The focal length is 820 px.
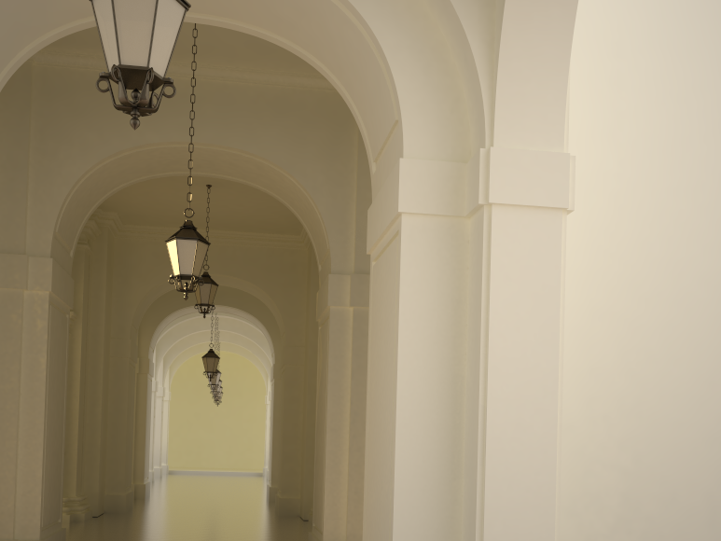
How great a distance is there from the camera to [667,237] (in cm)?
848

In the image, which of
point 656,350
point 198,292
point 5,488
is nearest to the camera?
point 656,350

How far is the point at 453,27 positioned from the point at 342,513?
6.28 m

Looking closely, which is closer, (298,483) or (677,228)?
(677,228)

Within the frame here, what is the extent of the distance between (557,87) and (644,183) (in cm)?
250

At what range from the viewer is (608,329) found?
8190 mm

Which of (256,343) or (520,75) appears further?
(256,343)

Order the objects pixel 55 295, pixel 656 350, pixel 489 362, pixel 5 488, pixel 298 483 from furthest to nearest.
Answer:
pixel 298 483 > pixel 55 295 > pixel 5 488 > pixel 656 350 > pixel 489 362

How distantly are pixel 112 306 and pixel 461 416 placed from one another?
46.1 ft

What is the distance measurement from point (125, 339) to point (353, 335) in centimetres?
953

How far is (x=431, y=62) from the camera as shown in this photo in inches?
271

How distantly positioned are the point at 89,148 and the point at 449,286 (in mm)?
6231

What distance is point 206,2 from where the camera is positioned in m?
7.75

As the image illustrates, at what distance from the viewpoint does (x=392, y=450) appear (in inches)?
250

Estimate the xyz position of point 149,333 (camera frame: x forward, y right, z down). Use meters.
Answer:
(23.20, -6.01, 1.77)

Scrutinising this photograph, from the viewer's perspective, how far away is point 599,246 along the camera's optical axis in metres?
8.34

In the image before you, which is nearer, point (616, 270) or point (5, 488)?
point (616, 270)

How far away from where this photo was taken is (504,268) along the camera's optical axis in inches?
245

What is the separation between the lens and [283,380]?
19.7 metres

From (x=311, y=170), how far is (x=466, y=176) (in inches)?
191

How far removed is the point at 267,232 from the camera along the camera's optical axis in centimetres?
1944

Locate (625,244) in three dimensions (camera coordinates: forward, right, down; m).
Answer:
(8.39, 2.63, -0.24)

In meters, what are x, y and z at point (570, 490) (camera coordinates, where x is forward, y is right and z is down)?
(7.80, 2.06, 2.13)
